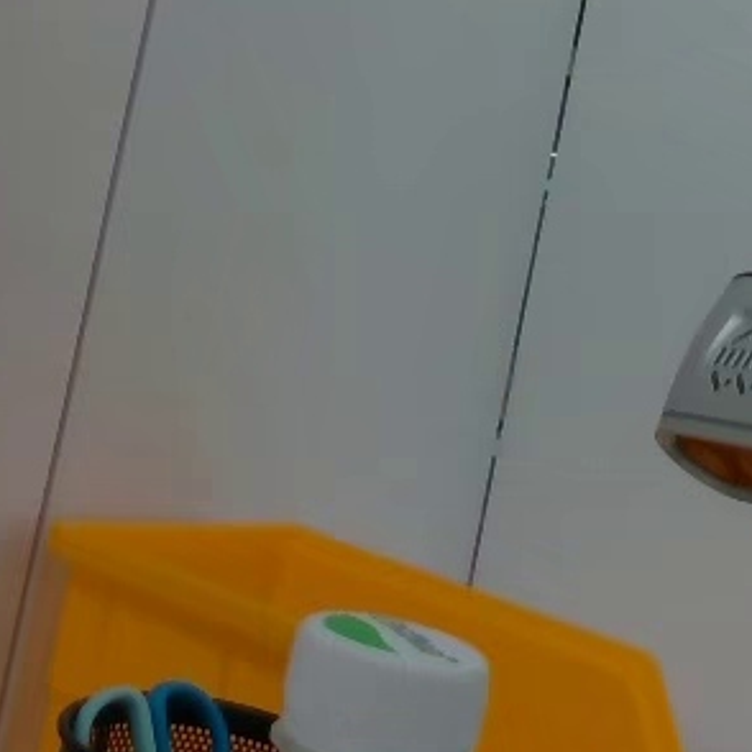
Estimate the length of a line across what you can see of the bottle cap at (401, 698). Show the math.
Actual size ≈ 3.1 cm
Endpoints: (285, 698), (487, 698)
Apparent size = 487 - 285 = 202 px
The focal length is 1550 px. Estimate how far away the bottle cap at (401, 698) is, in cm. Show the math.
Depth = focal length · actual size / apparent size = 1550 · 3.1 / 202 = 23.8 cm
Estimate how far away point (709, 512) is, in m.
0.90
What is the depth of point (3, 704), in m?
0.61
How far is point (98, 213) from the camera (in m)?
0.62
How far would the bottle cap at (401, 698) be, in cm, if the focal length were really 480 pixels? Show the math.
Depth = focal length · actual size / apparent size = 480 · 3.1 / 202 = 7.4 cm
